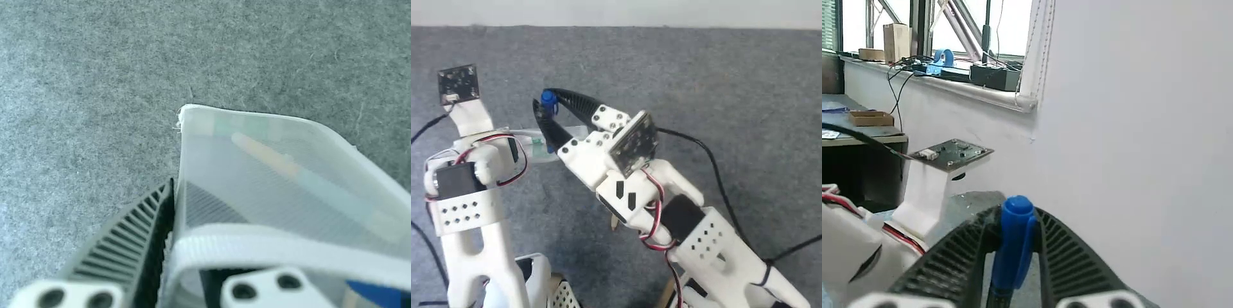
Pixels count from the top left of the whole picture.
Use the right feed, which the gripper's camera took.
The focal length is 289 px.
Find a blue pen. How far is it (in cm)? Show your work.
Pixel: (1015, 238)
Opposite edges: (998, 250), (1031, 256)
Apparent size = √((1031 − 998)² + (256 − 250)²) = 34 px
Real size ≈ 1.4 cm
Depth = focal length × real size / apparent size = 289 × 1.4 / 34 = 11.9 cm
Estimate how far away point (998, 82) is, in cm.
80.3
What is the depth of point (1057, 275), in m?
0.088
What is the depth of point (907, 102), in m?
1.266
